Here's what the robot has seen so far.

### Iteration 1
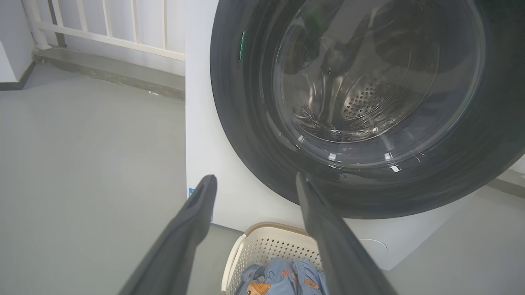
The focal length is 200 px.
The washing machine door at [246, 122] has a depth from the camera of 0.36 metres.

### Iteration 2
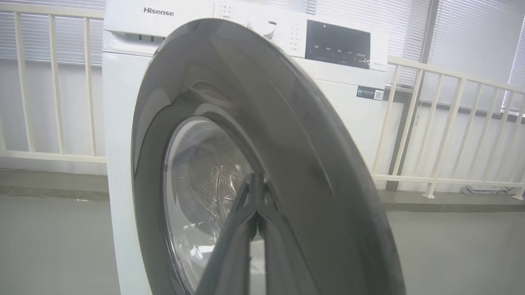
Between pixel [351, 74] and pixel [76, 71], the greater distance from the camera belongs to pixel [76, 71].
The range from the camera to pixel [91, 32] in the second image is 1.08 metres.
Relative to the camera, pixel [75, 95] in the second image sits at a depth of 1.16 metres.

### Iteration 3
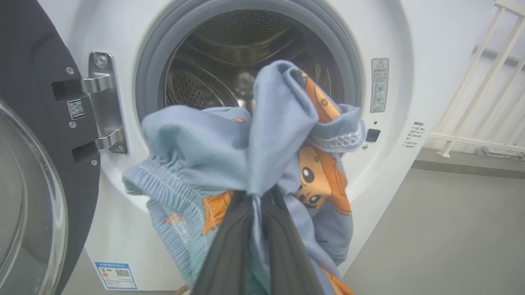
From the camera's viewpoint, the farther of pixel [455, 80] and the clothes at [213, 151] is pixel [455, 80].
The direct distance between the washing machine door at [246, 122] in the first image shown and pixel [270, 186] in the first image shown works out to 0.14 metres.
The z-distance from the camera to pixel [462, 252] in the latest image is 0.77 metres.

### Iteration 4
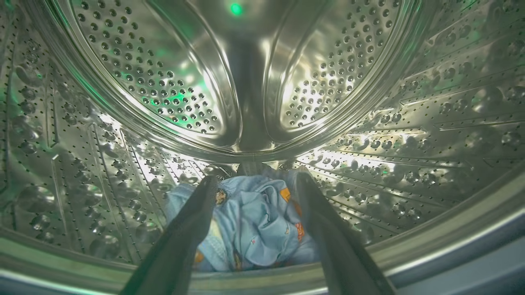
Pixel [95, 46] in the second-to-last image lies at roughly 0.23 metres from the camera.
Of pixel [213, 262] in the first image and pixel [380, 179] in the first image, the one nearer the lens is pixel [380, 179] in the first image.
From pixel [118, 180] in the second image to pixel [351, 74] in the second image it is 0.56 metres.
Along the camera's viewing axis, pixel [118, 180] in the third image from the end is 0.42 metres out.
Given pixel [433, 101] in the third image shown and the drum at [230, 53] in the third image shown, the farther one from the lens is the drum at [230, 53] in the third image shown.
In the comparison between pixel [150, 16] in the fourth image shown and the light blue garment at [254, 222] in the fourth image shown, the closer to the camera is the light blue garment at [254, 222] in the fourth image shown.
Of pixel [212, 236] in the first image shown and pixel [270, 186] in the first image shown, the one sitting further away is pixel [212, 236] in the first image shown.
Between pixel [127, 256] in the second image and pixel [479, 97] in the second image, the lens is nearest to pixel [127, 256] in the second image.
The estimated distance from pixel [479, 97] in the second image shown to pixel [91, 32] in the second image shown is 2.70 metres.
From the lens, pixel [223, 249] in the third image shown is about 0.06 metres away.
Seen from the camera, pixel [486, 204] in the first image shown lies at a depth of 1.00 metres.
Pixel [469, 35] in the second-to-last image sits 0.26 metres from the camera.
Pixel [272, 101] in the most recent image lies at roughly 0.34 metres from the camera.
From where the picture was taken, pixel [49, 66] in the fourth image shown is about 0.23 metres away.
